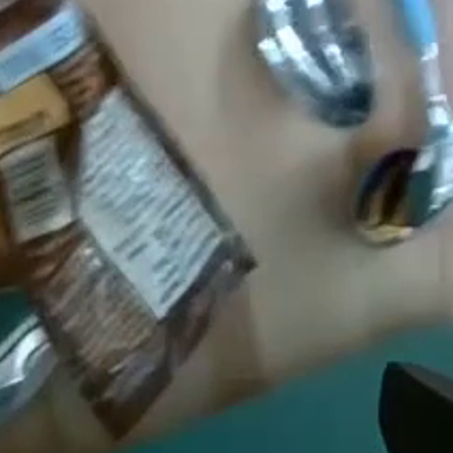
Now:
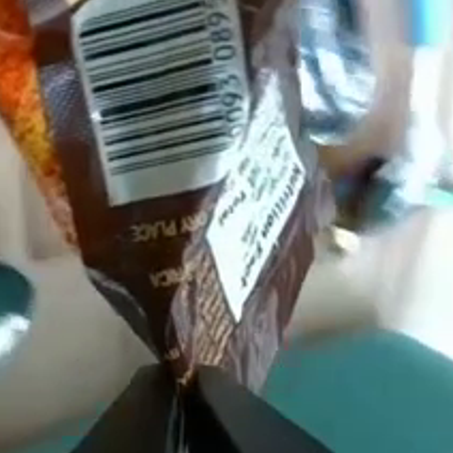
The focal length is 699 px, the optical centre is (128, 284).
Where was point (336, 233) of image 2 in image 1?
[388, 226]
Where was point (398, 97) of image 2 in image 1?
[413, 91]
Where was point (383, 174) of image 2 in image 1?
[420, 167]
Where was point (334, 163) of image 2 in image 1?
[371, 163]
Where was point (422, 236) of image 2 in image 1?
out of view
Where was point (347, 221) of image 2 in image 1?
[395, 213]
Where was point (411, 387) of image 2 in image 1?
out of view
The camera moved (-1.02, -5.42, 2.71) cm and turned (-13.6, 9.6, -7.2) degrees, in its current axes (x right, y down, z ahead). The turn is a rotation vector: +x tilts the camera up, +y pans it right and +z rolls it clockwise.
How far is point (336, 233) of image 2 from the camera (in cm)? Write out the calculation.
Match in image 1: (388, 226)
Lens distortion: small
With the camera's turn undone = (388, 226) rotated by (13.6, -9.6, 7.2) degrees = (285, 86)
Shift in y = 86 - 233 = -147 px
Pixels from centre = 86 - 284 = -198 px
Depth = (focal length × move down - pixels from centre × move ahead) / shift = (699 × (-5.42) - (-198) × 2.71) / (-147) = (-3788.58 - (-536.58)) / (-147) = -3252 / (-147) = 22.1 cm
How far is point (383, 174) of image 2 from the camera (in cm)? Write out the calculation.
Match in image 1: (420, 167)
Lens distortion: small
With the camera's turn undone = (420, 167) rotated by (13.6, -9.6, 7.2) degrees = (326, 30)
Shift in y = 30 - 174 = -144 px
Pixels from centre = 30 - 284 = -254 px
Depth = (focal length × move down - pixels from centre × move ahead) / shift = (699 × (-5.42) - (-254) × 2.71) / (-144) = (-3788.58 - (-688.34)) / (-144) = -3100.24 / (-144) = 21.5 cm
